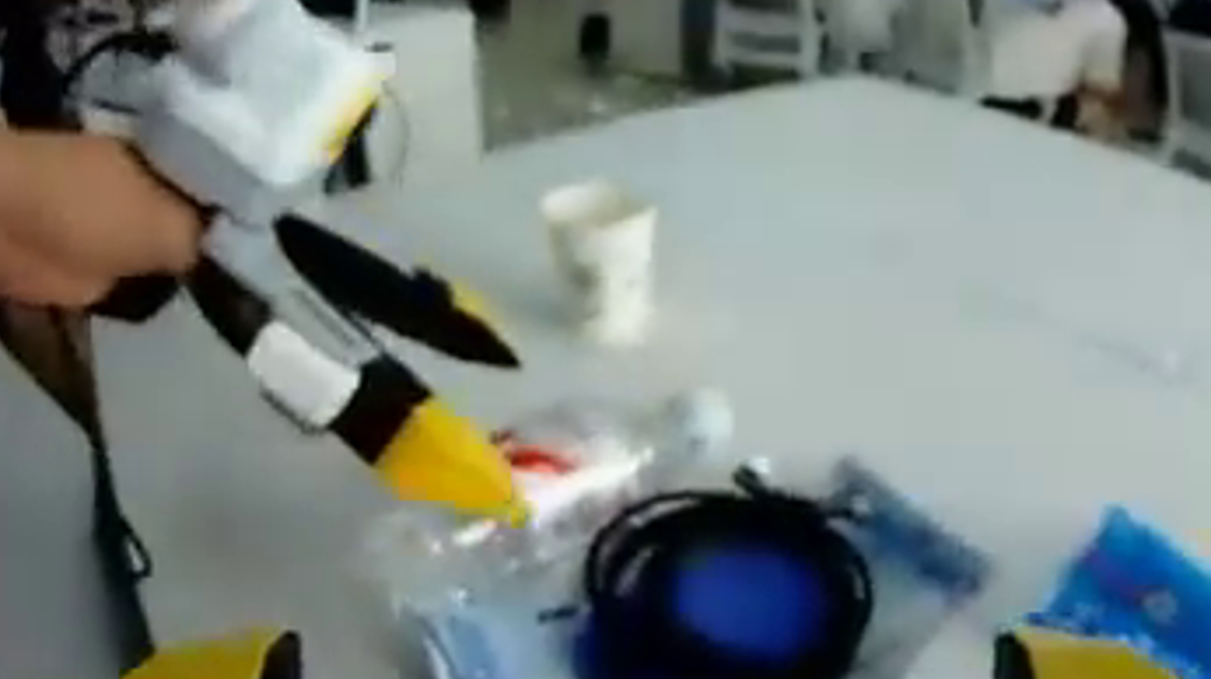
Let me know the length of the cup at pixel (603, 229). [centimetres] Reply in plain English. The longest measurement of the cup at pixel (603, 229) is around 10.4 cm.
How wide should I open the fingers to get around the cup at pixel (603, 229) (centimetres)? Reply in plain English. The true width of the cup at pixel (603, 229) is 5.8 cm.
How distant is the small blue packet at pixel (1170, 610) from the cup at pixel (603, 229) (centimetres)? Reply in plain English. The straight-line distance between the cup at pixel (603, 229) and the small blue packet at pixel (1170, 610) is 36.1 cm.
